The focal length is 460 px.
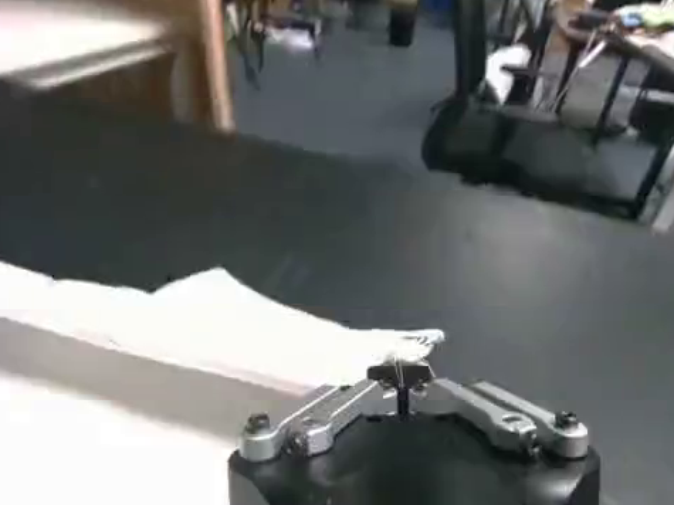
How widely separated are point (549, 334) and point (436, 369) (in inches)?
3.93

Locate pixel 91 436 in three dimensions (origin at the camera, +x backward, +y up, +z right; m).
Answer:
(-0.245, -0.094, -0.125)

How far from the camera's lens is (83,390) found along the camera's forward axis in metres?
0.267

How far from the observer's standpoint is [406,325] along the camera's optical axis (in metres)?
0.329

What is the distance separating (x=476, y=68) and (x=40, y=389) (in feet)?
4.940

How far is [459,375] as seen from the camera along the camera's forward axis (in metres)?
0.294

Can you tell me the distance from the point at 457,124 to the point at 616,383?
1273mm

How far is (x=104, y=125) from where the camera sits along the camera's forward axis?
1.908ft

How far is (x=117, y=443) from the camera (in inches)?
9.57

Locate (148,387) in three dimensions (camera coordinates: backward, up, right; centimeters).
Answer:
(-27.1, -7.7, -10.7)

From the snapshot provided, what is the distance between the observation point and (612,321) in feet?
1.128

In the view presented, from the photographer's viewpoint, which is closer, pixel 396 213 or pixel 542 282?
pixel 542 282

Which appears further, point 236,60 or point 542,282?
point 236,60

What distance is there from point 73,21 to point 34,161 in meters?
0.761

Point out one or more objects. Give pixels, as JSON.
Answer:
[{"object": "T-shirt", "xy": [200, 332]}]

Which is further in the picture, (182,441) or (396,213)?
(396,213)

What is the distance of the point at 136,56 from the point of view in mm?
1027

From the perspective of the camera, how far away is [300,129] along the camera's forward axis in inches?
110.48
